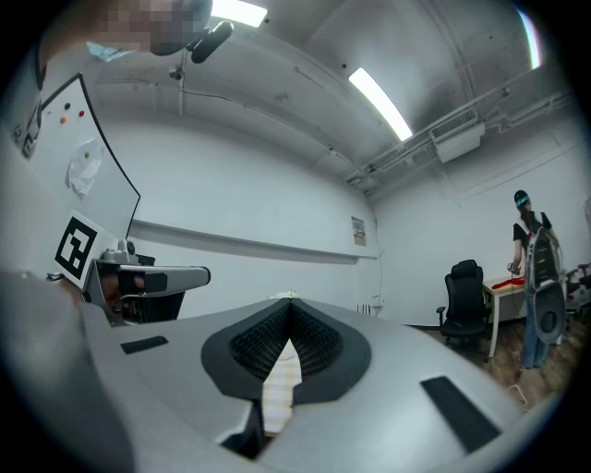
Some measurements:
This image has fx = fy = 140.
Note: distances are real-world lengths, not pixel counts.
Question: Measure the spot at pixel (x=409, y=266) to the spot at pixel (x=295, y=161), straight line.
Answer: ~273.6 cm

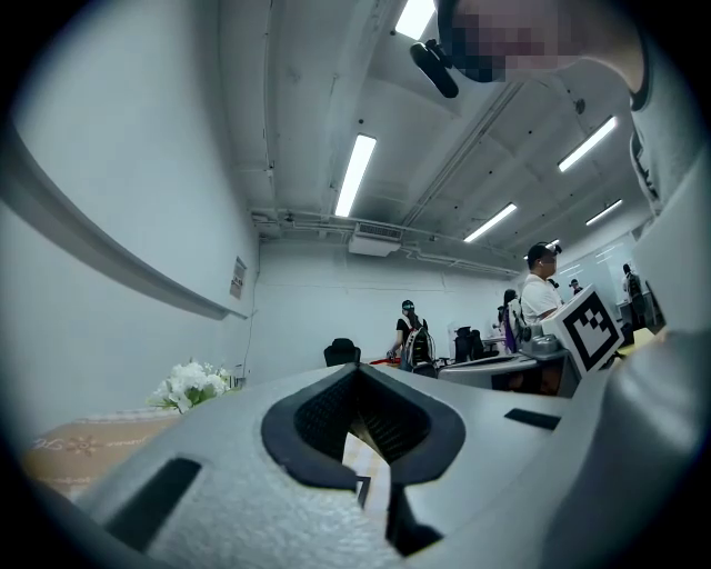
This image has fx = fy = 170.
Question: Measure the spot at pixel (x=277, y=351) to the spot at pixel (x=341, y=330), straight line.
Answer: ~116.2 cm

